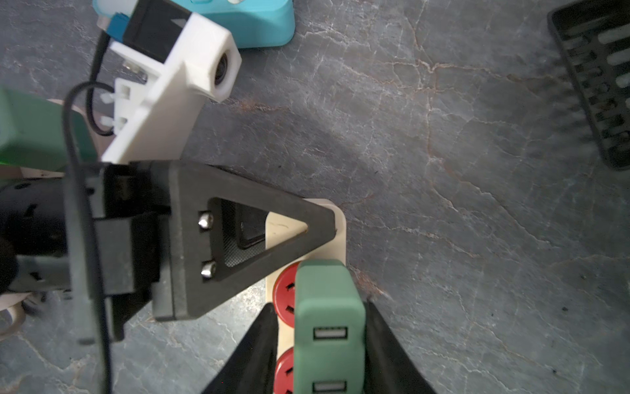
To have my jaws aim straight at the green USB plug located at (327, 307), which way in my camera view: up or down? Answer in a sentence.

Judging by the wrist camera, the tool tip reaches alignment with the green USB plug located at (327, 307) by moving up.

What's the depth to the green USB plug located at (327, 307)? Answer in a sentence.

Relative to the camera, the green USB plug located at (327, 307) sits at a depth of 81 mm.

